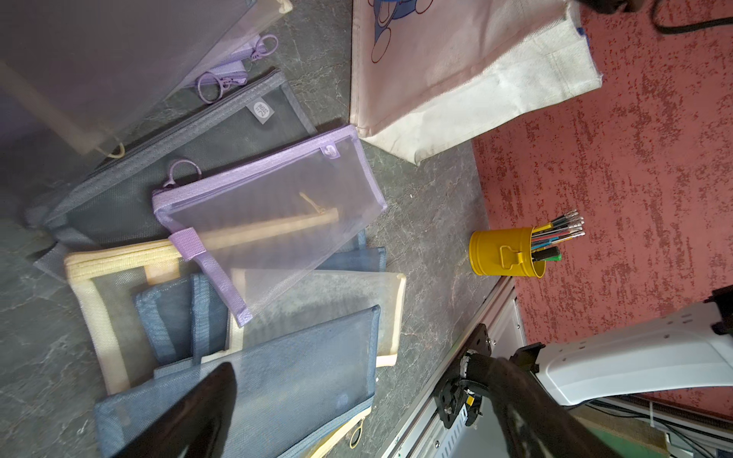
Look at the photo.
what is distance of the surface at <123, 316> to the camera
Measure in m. 0.178 m
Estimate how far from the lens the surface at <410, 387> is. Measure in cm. 38.9 cm
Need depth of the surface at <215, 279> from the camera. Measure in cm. 19.9 cm
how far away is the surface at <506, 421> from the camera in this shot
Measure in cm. 8.5 cm
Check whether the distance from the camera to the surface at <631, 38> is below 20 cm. no
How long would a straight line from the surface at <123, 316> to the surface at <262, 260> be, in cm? 9.7 cm
